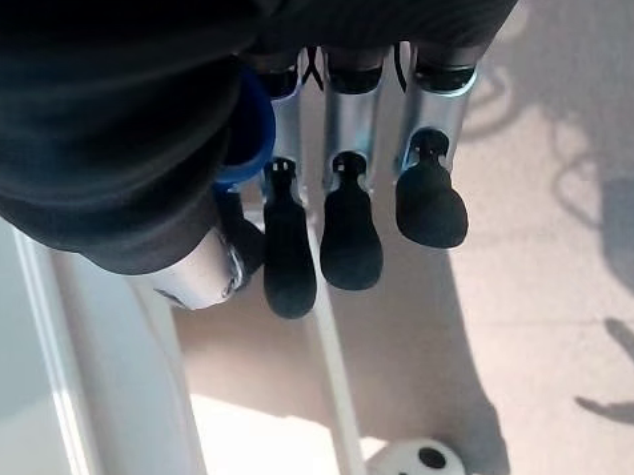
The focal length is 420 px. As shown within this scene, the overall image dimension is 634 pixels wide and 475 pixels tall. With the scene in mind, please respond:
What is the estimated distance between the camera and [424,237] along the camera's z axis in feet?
0.40

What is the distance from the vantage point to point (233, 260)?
0.362 feet

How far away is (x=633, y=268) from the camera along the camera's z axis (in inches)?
19.31

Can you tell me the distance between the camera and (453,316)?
62.3 centimetres

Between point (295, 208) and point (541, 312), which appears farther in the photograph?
point (541, 312)

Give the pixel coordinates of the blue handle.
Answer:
[247, 139]

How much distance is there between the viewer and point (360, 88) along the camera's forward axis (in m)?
0.13

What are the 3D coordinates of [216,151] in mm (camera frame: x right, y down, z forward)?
(-18, -15, 73)

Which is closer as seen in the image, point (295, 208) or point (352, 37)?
point (352, 37)

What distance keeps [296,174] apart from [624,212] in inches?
19.35

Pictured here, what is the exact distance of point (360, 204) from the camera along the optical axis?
13.2 cm

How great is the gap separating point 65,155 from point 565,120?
559 millimetres

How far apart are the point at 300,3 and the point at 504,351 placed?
610mm

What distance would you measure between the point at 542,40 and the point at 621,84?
94 mm

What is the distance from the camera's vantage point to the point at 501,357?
0.59 metres

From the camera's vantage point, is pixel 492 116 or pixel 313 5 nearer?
pixel 313 5

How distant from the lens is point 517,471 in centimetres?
59.4

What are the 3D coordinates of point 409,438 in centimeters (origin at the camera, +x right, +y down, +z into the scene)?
(15.4, 33.6, 69.6)
